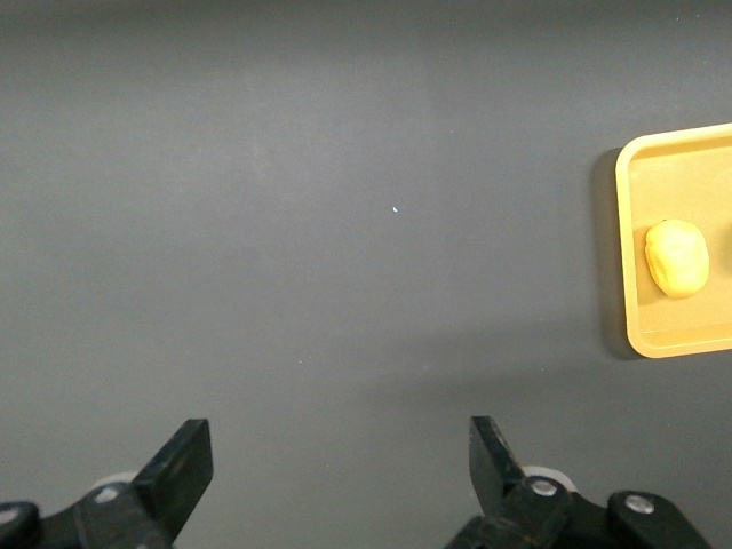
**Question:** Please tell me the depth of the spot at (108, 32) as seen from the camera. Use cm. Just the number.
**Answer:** 52.6

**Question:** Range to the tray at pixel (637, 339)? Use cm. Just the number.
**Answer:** 53.3

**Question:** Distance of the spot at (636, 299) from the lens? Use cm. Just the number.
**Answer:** 52.7

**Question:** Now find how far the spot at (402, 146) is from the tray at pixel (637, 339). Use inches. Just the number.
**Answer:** 14.5

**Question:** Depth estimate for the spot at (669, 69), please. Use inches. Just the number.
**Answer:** 20.4

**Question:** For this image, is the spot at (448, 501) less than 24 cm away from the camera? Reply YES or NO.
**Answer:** NO

